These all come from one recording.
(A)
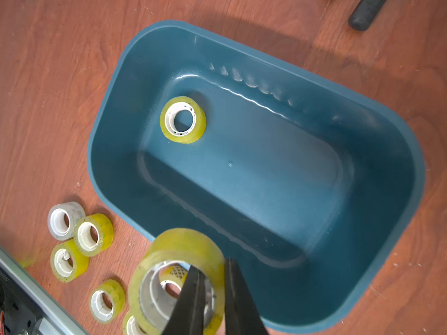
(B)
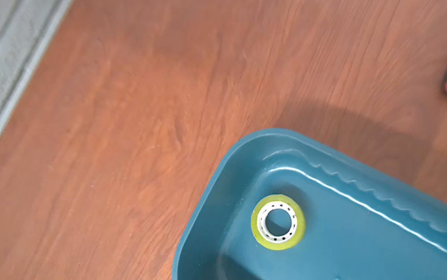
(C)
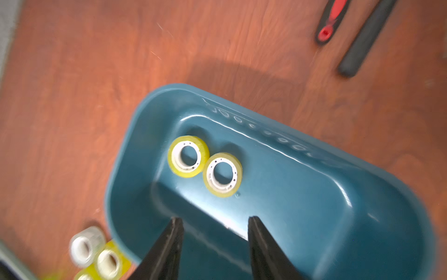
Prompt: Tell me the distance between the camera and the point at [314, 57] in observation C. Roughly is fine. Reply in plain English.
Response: About 173 millimeters from the camera.

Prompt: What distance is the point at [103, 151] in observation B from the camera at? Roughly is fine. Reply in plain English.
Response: Estimated at 387 millimeters.

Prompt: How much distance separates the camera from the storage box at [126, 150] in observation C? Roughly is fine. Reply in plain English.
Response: Its depth is about 158 millimeters.

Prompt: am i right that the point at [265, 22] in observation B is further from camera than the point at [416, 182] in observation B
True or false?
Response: True.

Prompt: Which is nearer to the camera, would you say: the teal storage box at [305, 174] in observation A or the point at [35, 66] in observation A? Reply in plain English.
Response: Looks like the teal storage box at [305, 174] in observation A.

